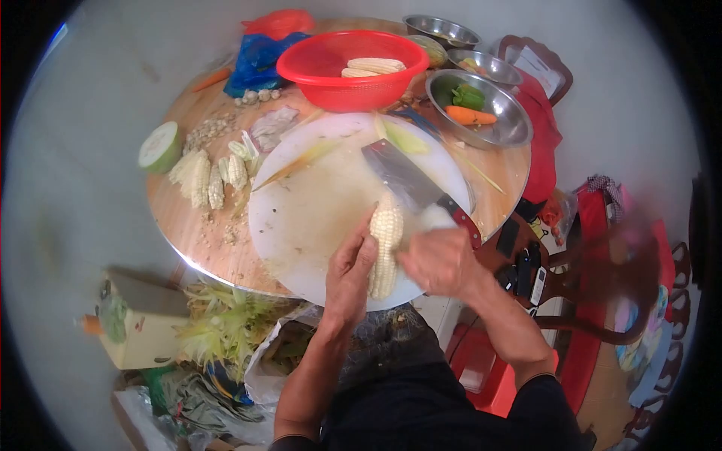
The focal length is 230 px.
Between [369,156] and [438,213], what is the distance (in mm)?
174

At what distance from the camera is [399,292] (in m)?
0.343

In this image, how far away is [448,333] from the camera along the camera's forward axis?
0.984 m

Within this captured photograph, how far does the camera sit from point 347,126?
477 millimetres

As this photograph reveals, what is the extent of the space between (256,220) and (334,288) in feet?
0.712

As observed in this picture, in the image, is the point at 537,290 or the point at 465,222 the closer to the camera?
the point at 465,222

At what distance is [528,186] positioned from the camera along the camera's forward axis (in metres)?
0.831

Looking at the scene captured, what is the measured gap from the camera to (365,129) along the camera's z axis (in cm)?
46.8

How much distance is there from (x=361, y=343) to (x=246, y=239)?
1.021ft

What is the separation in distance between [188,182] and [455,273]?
551 mm

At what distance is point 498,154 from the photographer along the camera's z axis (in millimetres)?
475

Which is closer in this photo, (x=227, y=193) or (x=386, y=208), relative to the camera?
(x=386, y=208)

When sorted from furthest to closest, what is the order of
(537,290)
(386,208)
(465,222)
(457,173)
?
(537,290)
(457,173)
(465,222)
(386,208)

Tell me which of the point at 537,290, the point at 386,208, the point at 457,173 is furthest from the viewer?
the point at 537,290

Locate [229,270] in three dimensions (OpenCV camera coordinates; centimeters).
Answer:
(-24.1, 7.9, 39.9)

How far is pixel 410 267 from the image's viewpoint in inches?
10.10

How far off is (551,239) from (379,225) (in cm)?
151.5

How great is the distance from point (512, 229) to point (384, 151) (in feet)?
2.126

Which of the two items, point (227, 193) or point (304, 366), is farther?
point (227, 193)

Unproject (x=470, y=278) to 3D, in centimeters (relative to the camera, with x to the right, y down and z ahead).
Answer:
(15.0, 6.2, 26.6)

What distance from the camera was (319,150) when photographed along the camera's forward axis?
1.476ft

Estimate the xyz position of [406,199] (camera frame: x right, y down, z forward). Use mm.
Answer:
(95, -56, 408)

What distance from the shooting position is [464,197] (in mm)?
402
